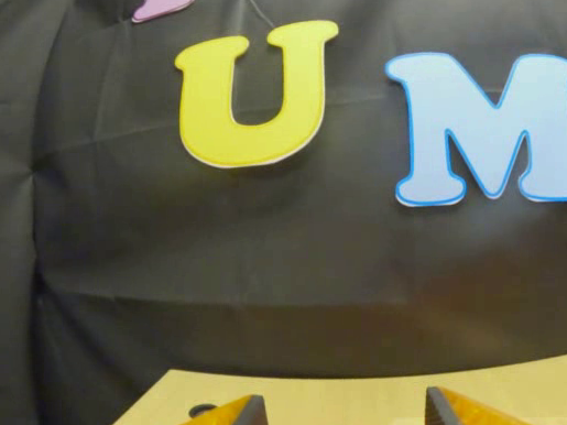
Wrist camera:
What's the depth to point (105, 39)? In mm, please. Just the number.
839
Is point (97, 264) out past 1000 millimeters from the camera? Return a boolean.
false
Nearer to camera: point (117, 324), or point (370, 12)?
point (370, 12)
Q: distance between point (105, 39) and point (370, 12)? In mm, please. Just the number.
756
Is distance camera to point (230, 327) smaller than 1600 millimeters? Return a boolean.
true
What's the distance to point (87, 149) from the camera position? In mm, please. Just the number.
799
